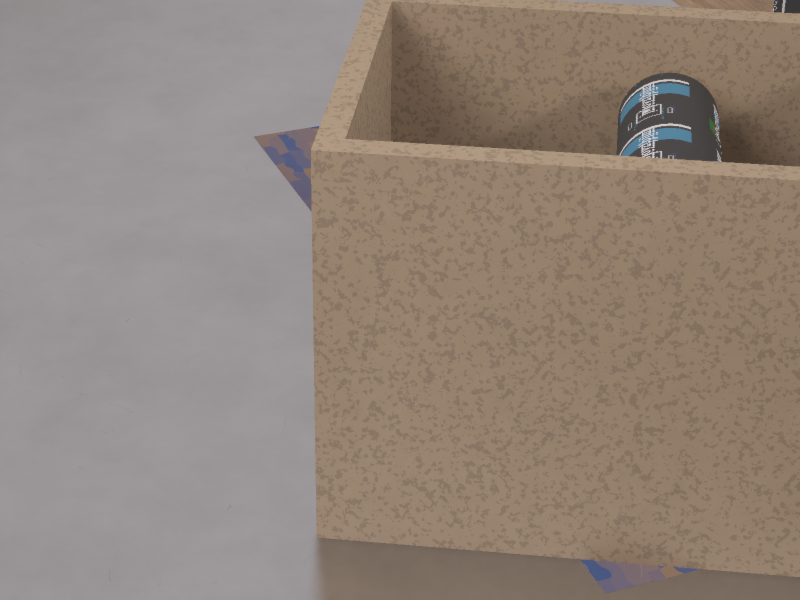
* **point <205, 523> depth:** 101.1 centimeters
* **point <619, 523> distance from viewpoint:** 97.4 centimeters
* **estimated 3D distance, point <619, 523> to point <716, 356>:** 10.8 centimeters
* **distance between point <87, 9> and point <438, 248>:** 79.2 centimeters
